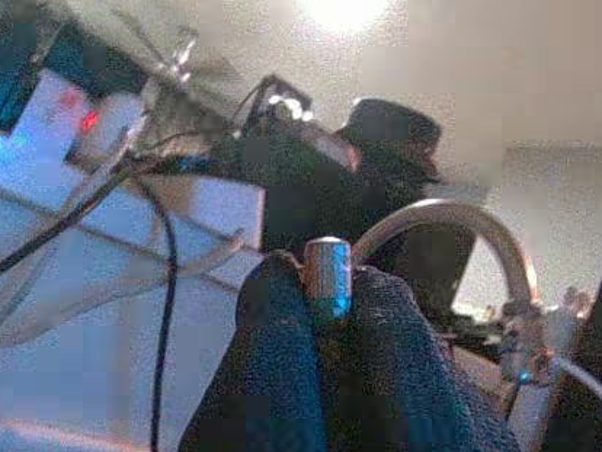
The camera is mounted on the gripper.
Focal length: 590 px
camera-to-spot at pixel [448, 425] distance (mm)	61
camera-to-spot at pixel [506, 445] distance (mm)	62
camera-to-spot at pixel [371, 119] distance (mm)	808
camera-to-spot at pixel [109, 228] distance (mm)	428
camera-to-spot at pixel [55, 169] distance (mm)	400
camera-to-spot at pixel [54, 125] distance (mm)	449
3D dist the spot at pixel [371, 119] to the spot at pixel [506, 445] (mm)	768
